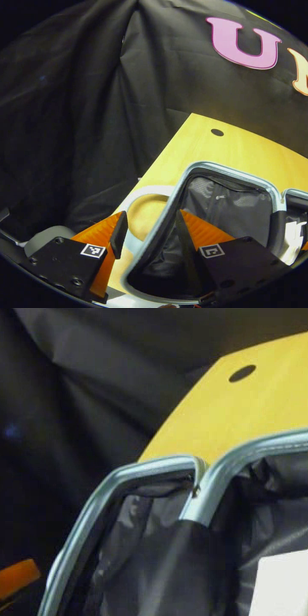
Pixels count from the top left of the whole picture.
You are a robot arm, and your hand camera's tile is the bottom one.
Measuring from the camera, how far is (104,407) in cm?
104.3

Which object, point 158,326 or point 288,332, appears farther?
point 158,326

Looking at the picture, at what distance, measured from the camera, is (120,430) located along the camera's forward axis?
106.8 cm

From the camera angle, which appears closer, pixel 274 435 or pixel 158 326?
pixel 274 435

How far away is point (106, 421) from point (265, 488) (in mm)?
837

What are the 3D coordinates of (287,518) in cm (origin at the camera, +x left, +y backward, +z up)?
(-11.3, -25.9, -5.4)

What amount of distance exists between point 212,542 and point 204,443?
272 mm

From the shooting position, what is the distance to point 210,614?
0.219 metres

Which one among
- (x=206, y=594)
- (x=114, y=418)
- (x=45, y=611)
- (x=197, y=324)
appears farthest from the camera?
(x=114, y=418)

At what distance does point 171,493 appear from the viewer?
37.0cm

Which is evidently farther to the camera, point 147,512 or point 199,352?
point 199,352

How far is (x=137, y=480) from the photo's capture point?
0.420 meters

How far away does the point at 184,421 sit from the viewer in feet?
2.009

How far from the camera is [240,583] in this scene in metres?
0.246

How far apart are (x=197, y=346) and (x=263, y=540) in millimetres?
641

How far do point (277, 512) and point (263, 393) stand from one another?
0.282m

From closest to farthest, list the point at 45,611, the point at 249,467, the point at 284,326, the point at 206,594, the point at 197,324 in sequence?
1. the point at 206,594
2. the point at 249,467
3. the point at 45,611
4. the point at 284,326
5. the point at 197,324

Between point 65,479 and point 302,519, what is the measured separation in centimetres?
85.5

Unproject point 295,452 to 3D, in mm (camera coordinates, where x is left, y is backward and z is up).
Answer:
(-108, -241, 10)

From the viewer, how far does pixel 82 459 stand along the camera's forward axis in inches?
40.50

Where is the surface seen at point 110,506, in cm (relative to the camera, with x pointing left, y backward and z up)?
(6.1, -45.3, -6.3)

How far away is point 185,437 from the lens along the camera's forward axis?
0.562m

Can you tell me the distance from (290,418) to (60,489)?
2.519ft
